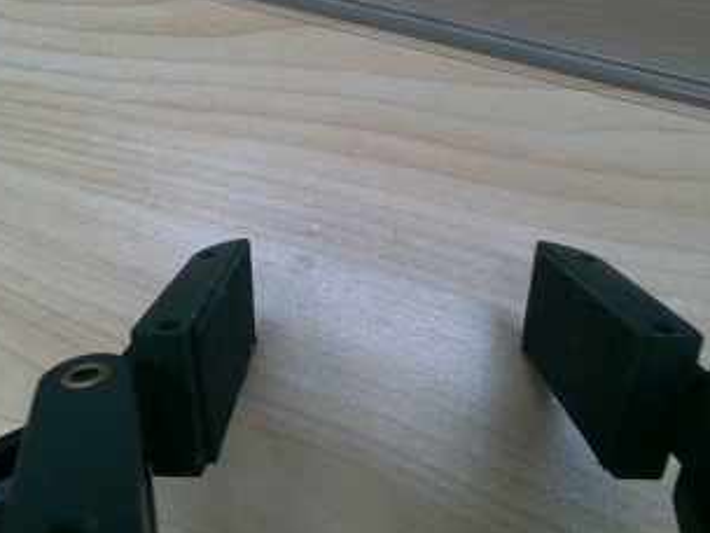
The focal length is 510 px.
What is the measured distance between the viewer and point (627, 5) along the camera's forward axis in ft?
0.540

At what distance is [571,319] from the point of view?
0.082 metres

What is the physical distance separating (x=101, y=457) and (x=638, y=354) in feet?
0.214

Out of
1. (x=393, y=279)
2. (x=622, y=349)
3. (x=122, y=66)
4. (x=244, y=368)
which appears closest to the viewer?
(x=622, y=349)

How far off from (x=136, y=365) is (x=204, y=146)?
83 millimetres

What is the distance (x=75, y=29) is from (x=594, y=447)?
179 millimetres

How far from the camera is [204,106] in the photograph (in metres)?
0.142

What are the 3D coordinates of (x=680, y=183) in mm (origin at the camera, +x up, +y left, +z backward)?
(22, -86, -134)

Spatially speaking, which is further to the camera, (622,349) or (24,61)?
(24,61)

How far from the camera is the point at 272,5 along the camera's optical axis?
163mm

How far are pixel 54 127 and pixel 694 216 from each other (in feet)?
0.561

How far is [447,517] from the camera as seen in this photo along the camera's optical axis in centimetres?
9.6

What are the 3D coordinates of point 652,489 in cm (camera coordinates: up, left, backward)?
(-3.9, -5.2, -8.9)

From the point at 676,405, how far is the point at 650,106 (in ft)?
0.360

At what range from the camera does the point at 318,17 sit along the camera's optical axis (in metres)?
0.160

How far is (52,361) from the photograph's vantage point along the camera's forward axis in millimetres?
108

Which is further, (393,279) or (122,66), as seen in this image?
(122,66)

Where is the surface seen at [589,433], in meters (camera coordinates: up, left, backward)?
(-0.025, -0.035, -0.076)

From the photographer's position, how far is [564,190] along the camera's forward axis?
0.131 m

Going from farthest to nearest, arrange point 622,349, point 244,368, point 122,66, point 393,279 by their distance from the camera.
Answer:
point 122,66
point 393,279
point 244,368
point 622,349

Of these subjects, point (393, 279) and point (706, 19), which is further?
point (706, 19)

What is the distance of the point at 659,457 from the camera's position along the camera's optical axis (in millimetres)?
70

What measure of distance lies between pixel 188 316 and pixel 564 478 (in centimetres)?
7.8
